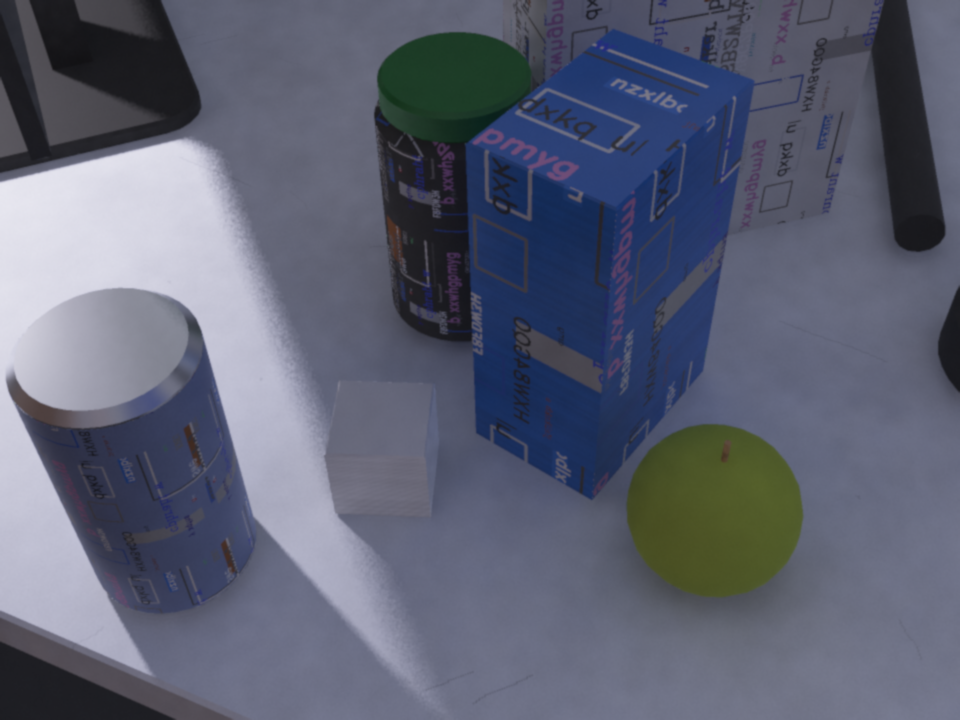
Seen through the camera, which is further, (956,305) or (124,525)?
(956,305)

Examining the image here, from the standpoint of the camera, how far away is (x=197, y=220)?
0.624 meters

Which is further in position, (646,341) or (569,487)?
(569,487)

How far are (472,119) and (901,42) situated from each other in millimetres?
353

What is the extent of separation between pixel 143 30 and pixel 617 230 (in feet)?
1.571

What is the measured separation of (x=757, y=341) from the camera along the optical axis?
55.2cm

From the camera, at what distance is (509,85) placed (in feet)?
1.547

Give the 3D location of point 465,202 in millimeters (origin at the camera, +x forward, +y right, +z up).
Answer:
(487, -6, 67)

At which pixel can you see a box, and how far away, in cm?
[599, 252], 39.1 cm

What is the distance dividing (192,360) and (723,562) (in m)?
0.202

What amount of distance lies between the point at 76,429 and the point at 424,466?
14.2cm

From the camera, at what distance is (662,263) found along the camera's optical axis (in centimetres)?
43.0

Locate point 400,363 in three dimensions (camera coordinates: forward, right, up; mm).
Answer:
(547, -38, -2)

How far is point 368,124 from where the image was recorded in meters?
0.683

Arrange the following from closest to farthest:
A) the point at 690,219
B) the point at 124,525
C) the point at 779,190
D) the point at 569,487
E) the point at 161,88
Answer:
the point at 124,525
the point at 690,219
the point at 569,487
the point at 779,190
the point at 161,88

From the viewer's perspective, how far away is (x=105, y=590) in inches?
17.96

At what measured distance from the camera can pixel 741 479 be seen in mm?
419

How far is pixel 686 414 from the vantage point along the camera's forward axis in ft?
1.711
